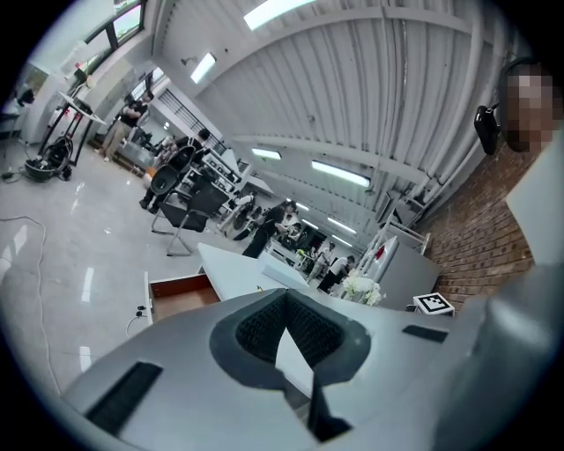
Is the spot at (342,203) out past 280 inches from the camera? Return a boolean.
False
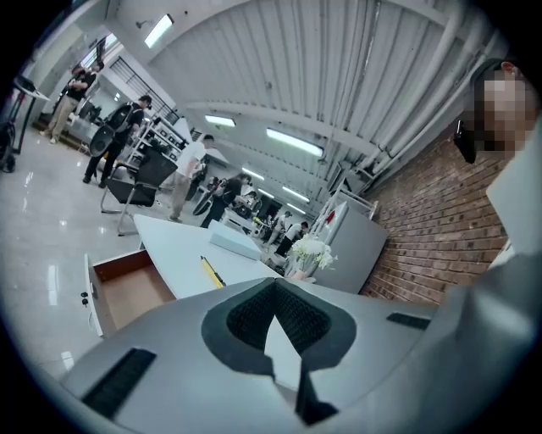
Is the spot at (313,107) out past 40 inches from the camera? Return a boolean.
True
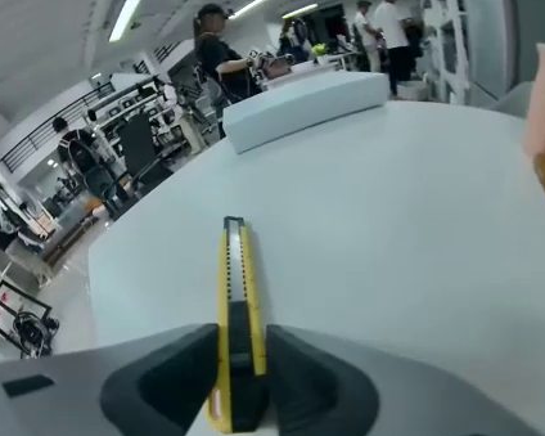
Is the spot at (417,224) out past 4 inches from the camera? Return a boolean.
True
